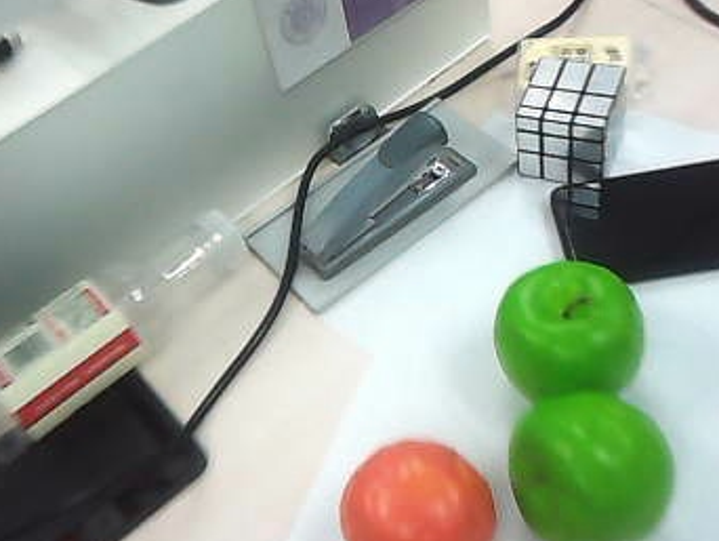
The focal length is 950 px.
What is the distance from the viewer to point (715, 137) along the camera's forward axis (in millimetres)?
648

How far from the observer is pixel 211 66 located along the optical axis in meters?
0.58

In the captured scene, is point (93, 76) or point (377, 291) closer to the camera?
point (93, 76)

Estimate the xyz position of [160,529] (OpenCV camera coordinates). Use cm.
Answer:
(-11.5, 14.9, 55.1)

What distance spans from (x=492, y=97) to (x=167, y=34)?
26.3 cm

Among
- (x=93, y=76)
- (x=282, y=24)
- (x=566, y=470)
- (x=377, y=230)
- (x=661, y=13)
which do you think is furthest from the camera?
(x=661, y=13)

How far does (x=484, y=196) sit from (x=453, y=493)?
0.25 m

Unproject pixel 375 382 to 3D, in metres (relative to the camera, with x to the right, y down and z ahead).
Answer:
(0.010, 0.068, 0.583)

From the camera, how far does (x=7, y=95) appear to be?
0.66 metres

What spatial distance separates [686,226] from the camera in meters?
0.59

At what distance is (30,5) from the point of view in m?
0.63

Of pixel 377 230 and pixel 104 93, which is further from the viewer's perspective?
pixel 377 230

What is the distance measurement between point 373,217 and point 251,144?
0.10m

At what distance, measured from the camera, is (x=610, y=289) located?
509 mm

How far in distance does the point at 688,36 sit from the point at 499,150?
0.17 metres

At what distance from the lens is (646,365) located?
0.56m

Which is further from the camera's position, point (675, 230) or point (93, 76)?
point (675, 230)

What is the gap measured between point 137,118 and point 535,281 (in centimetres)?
25.2

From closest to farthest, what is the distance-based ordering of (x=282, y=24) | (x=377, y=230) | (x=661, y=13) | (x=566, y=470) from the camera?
(x=566, y=470), (x=282, y=24), (x=377, y=230), (x=661, y=13)

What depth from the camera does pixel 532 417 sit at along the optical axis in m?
0.48

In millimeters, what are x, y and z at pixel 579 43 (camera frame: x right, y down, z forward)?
(157, -162, 684)

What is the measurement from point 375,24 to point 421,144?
0.304 ft

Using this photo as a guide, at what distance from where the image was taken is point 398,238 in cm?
64.1
